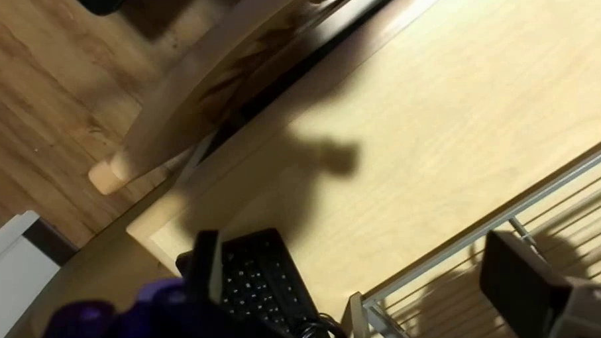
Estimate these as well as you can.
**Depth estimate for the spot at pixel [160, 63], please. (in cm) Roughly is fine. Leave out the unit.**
136

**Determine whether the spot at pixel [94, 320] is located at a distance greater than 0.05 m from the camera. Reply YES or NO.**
YES

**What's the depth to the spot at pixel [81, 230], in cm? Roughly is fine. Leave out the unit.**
158

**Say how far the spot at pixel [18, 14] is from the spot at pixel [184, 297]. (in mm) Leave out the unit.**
1513

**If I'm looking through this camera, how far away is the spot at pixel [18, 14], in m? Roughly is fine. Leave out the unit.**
1.33

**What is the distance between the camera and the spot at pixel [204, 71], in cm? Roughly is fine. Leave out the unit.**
44

